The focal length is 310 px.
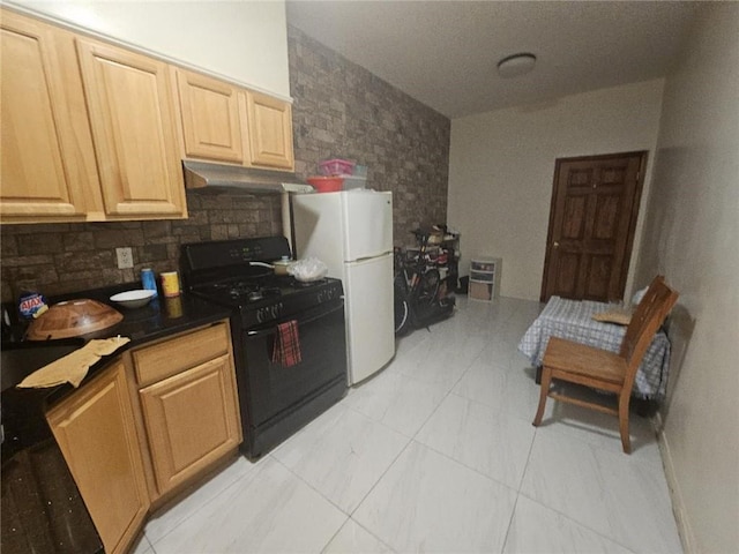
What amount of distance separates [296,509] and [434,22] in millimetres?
3349

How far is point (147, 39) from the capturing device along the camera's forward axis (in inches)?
57.0

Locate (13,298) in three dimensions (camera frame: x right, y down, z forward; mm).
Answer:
(-1621, 97, 1394)

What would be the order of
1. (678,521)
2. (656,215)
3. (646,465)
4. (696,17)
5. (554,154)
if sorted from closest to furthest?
(678,521), (646,465), (696,17), (656,215), (554,154)

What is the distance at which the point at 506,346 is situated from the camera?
3.11m

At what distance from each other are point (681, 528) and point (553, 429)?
2.19 ft

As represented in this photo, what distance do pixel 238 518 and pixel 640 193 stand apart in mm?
5050

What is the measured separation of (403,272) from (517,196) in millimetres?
2477

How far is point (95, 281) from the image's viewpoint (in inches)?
64.6

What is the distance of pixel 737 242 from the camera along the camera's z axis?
3.96 ft

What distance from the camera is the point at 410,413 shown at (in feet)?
6.95

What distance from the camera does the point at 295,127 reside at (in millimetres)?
2574

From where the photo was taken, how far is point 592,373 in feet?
5.77

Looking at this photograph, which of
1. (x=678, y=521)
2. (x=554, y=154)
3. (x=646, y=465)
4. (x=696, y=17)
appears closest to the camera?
(x=678, y=521)

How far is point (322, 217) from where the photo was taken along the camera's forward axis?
87.6 inches

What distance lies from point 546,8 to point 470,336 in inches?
113

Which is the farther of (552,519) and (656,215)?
(656,215)

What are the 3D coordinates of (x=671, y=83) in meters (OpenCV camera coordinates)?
(3.06, -1.96, 3.10)

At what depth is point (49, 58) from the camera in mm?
1190

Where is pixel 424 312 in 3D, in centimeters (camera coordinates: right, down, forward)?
(63, 40, 352)

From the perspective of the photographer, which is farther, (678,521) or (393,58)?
(393,58)

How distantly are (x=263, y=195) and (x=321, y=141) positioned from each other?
870mm

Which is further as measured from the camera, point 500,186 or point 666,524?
point 500,186
